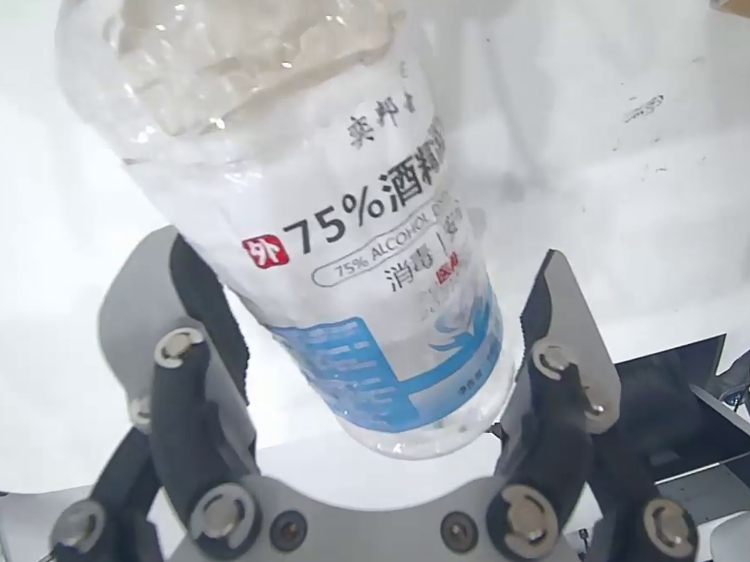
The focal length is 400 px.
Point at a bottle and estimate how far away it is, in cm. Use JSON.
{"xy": [234, 22], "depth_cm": 6.0}
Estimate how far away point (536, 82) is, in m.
0.120
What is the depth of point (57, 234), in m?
0.138
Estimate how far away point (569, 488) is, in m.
0.066
